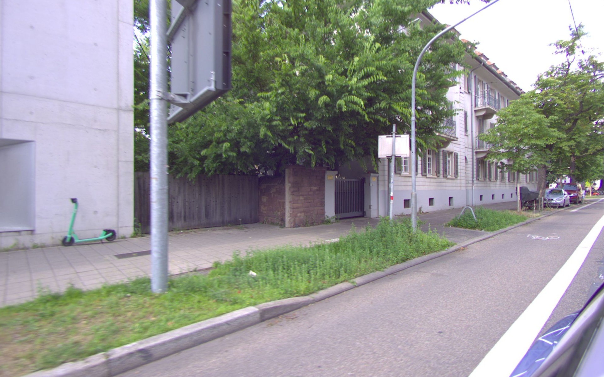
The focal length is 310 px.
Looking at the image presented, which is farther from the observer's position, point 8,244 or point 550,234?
point 550,234

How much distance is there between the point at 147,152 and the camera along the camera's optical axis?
9654 mm

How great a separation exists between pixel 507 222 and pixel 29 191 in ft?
52.8

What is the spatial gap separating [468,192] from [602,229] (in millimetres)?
12958

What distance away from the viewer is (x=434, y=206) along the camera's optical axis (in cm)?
1881

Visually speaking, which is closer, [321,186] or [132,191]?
[132,191]

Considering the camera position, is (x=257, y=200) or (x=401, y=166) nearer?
(x=257, y=200)

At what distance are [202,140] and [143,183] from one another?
2.23 meters

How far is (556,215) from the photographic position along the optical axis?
56.3 ft

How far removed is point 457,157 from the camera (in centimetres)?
2144

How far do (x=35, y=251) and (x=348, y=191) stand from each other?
12.6 m

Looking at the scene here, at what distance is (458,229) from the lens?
37.3ft

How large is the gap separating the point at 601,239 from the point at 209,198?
40.6 feet

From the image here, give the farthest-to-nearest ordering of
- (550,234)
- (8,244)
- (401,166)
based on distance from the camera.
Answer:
(401,166), (550,234), (8,244)

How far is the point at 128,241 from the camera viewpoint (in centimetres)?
833

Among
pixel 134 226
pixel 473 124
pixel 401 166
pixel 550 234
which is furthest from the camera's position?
pixel 473 124

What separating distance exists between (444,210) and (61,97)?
19051 mm

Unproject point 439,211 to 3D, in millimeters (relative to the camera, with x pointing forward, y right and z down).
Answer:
(19410, 8819, 1587)

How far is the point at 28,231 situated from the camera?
7.56m

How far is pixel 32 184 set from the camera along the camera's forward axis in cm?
763

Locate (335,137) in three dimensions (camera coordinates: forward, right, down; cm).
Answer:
(1027, 122, -150)

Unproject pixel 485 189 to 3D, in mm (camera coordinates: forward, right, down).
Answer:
(26187, 15693, 341)

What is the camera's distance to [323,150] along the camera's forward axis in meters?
10.6
